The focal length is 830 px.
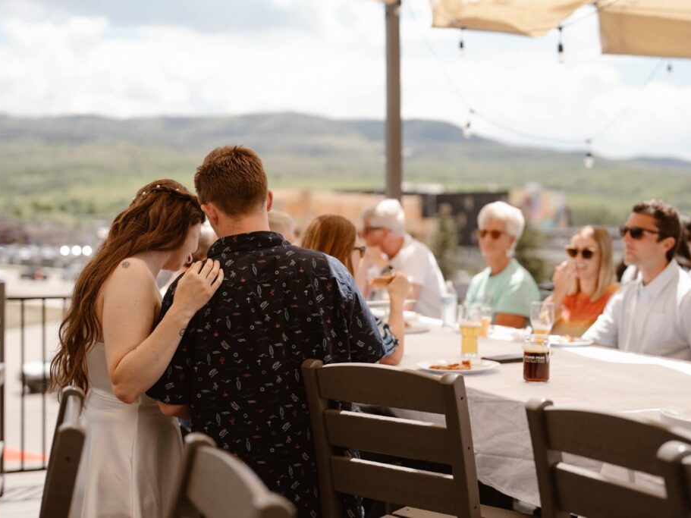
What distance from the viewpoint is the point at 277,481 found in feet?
6.05

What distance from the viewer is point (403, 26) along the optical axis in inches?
198

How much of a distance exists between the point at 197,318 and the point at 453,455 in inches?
25.0

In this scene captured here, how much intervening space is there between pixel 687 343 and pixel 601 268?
0.97m

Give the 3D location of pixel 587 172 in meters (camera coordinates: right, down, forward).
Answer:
(18.47, -6.60, 63.54)

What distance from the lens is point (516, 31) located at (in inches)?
178

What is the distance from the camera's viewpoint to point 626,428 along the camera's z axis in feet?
4.13

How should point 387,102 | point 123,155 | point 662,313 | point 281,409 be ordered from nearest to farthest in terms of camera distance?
point 281,409 → point 662,313 → point 387,102 → point 123,155

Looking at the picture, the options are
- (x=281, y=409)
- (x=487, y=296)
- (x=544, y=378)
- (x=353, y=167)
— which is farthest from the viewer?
(x=353, y=167)

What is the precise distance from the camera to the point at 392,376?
1651mm

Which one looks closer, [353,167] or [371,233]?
[371,233]

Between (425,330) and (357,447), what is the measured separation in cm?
173

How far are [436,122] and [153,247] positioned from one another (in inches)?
2419

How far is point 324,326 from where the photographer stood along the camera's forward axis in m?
1.86

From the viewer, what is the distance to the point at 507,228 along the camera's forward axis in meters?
4.11

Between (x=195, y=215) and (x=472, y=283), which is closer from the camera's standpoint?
(x=195, y=215)

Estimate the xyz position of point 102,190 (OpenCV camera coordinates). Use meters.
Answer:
(-14.54, -4.09, 49.90)

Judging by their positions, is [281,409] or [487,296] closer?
[281,409]

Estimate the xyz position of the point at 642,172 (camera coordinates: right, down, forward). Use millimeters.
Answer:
(23039, -6717, 64656)

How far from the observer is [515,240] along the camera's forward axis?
4.16 meters

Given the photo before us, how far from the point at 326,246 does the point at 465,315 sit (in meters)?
0.53

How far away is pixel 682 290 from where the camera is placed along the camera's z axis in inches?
116

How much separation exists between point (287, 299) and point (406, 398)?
0.37 m
